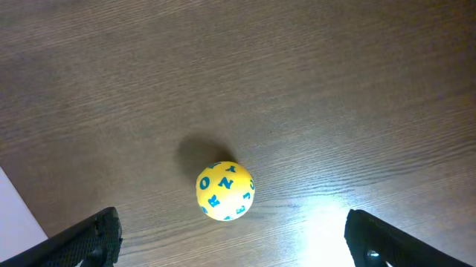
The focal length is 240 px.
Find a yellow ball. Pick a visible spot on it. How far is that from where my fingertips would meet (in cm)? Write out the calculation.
Where the fingertips would meet: pixel (235, 221), depth ≈ 9.5 cm
Yellow ball: pixel (225, 185), depth ≈ 24.7 cm
Forward = object depth − fingertip depth = 24.7 − 9.5 = 15.2 cm
Right of the fingertips ≈ -1.0 cm
Down from the fingertips ≈ 1.9 cm
Straight-line distance = √(forward² + right² + down²) = √(15.2² + (-1.0)² + 1.9²) = 15.4 cm
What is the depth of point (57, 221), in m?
0.299
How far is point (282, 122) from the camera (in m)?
0.305
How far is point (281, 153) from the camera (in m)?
0.310
